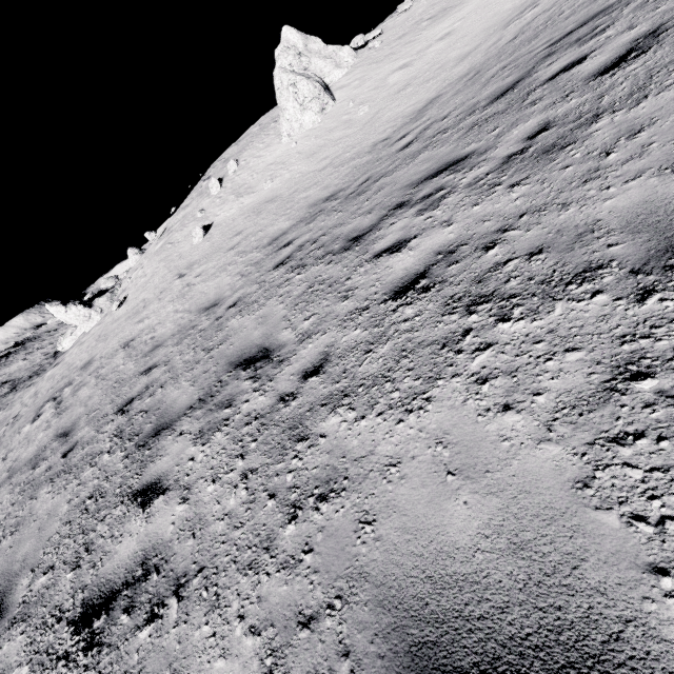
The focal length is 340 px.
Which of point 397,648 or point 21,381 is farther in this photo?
point 21,381

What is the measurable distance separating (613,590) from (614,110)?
4501 mm

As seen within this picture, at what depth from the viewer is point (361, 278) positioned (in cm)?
440

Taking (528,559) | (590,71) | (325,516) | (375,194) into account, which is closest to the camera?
(528,559)

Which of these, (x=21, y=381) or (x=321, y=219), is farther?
(x=21, y=381)

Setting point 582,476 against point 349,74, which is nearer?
point 582,476

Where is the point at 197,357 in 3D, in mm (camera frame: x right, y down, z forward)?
(-2505, 369, 6051)

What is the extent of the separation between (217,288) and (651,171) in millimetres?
8301

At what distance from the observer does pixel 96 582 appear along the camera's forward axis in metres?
3.15

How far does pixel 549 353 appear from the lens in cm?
205

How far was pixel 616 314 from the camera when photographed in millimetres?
1962

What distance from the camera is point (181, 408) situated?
16.0 feet

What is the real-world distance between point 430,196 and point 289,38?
17.4 m

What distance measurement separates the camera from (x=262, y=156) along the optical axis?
1538 centimetres

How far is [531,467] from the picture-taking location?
5.53 feet

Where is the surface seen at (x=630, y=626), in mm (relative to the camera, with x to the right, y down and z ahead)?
(1010, 995, 1160)

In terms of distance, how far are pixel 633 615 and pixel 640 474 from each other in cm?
52

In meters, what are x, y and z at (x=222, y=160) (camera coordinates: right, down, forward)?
(-6.30, -9.73, 18.59)

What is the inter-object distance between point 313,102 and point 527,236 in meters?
14.5

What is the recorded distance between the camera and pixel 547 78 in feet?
17.7

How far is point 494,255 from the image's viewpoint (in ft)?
10.1

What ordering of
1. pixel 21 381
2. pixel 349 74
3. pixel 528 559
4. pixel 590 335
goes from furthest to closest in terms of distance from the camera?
pixel 21 381 > pixel 349 74 > pixel 590 335 > pixel 528 559

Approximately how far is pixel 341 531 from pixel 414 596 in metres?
0.59
